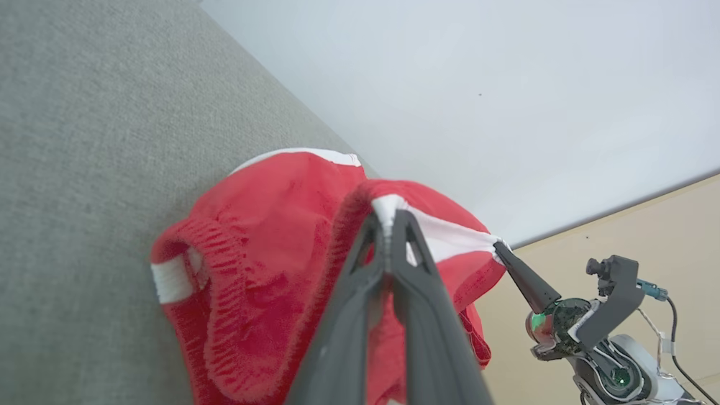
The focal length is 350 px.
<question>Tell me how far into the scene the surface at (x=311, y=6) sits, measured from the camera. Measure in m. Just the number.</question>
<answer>0.470</answer>
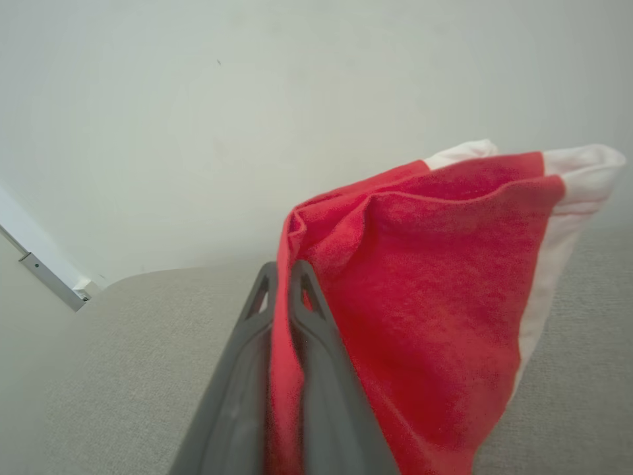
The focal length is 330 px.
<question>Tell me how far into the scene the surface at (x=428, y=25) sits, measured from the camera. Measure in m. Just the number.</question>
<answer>0.346</answer>
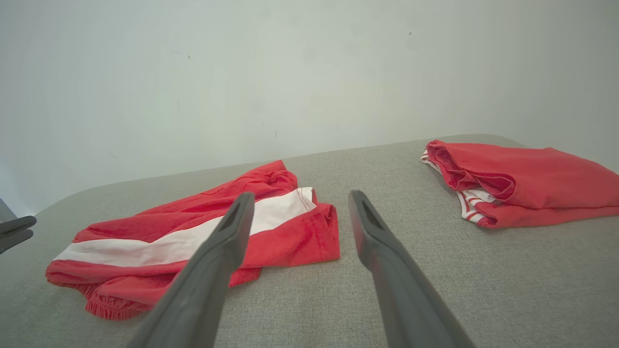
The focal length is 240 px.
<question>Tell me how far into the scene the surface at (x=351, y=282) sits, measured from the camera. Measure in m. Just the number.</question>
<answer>0.206</answer>
